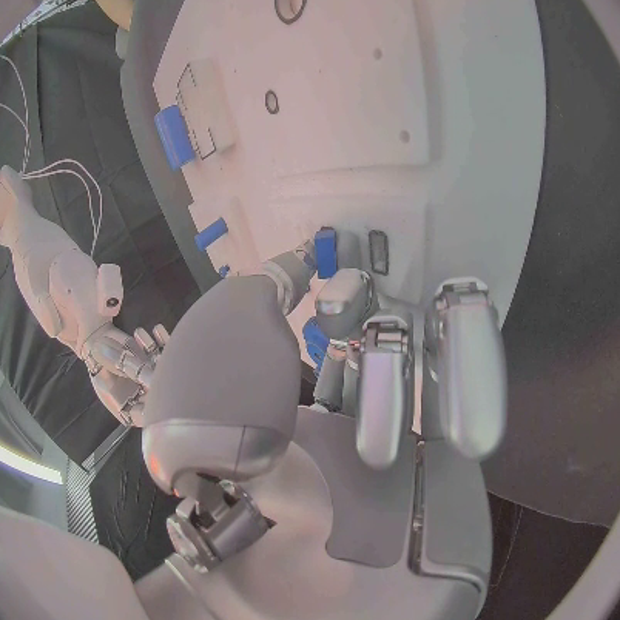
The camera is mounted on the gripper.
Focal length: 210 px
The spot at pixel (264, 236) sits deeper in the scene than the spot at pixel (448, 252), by 10 centimetres.
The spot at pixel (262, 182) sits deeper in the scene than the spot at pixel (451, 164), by 9 centimetres.
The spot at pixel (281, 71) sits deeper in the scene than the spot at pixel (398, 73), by 3 centimetres.
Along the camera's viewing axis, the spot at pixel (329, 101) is 8 centimetres out.
